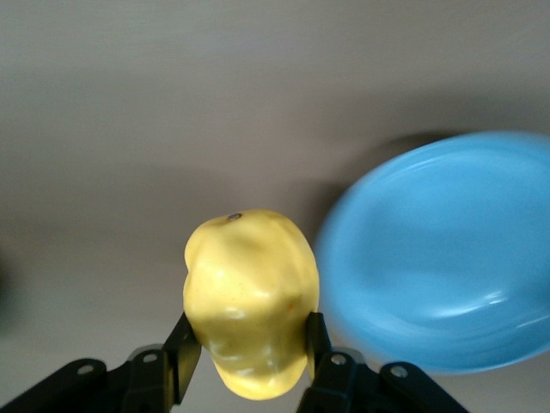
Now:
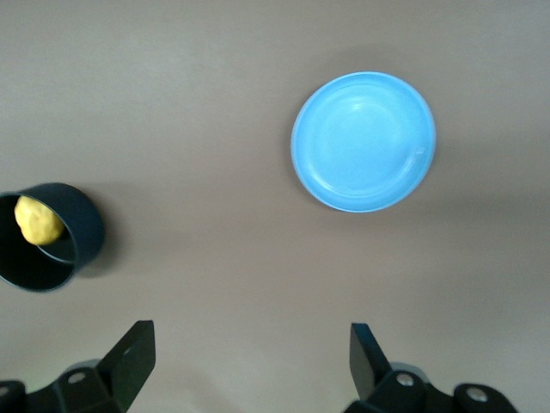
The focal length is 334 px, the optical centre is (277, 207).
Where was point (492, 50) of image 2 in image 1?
out of view
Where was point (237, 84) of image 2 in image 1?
[239, 98]
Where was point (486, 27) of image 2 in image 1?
out of view
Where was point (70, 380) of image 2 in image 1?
on the gripper
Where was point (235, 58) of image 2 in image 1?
[243, 41]
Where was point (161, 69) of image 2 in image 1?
[89, 35]
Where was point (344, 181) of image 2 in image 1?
[404, 311]
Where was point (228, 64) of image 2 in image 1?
[226, 51]
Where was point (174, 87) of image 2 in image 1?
[114, 77]
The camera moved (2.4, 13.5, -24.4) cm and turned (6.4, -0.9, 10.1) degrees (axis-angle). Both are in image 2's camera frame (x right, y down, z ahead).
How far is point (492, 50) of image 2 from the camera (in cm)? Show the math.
Match in image 1: out of view, so can't triangulate
Estimated depth ≈ 44.1 cm
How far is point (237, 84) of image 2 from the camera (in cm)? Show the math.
Match in image 1: (239, 98)
Lens distortion: small
Corrected for the turn = (239, 98) rotated by (-6.4, 0.9, -10.1) degrees = (231, 146)
Disparity in y = 146 − 84 = 62 px
Pixels from centre = 146 − 207 = -61 px
Depth = (focal length × move down − pixels from centre × move ahead) / disparity = (334 × 13.5 − (-61) × (-24.4)) / 62 = (4509 − 1488.4) / 62 = 3020.6 / 62 = 48.7 cm
